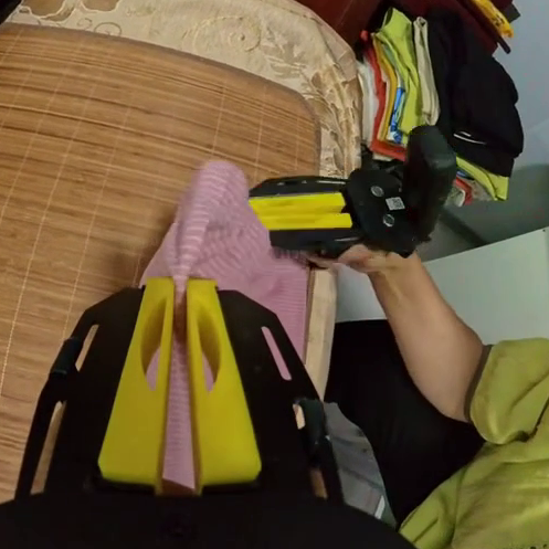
Let me know the depth of the point at (32, 225).
approximately 0.468 m
Let me know the depth of the point at (138, 118).
approximately 0.629 m
Let me know the depth of the point at (75, 31).
approximately 0.584 m
Let me know the depth of the point at (263, 74).
approximately 0.858 m
Let me know the depth of the point at (294, 108).
approximately 0.888 m
Let me know the depth of the point at (265, 23).
approximately 0.811 m
distance camera the point at (199, 10)
approximately 0.744 m
